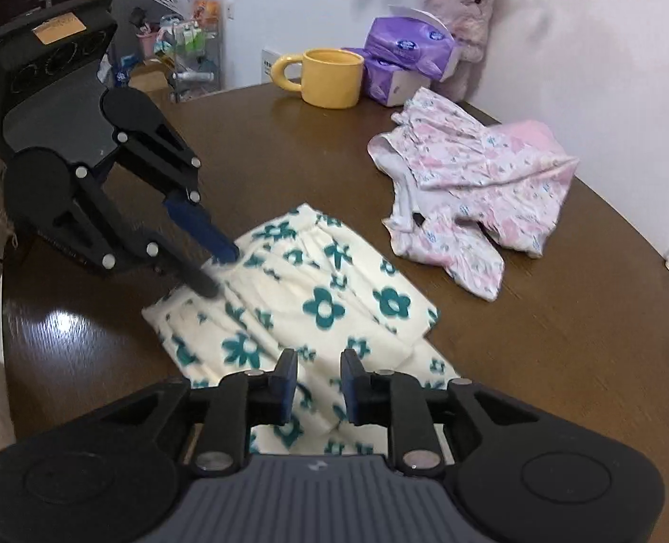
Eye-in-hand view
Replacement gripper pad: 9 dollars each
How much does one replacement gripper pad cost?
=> 9 dollars
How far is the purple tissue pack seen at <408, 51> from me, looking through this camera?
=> 46.1 centimeters.
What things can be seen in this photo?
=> Two robot grippers, a white cloth with green flowers, a pink floral cloth, a yellow mug and purple packs are on or around a brown table.
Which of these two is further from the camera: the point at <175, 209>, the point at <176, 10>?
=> The point at <176, 10>.
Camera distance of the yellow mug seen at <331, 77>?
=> 47.4 centimeters.
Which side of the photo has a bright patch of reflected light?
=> The left side
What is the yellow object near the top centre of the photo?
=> A mug
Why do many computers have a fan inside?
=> The fan moves air through the computer to keep its parts from overheating.
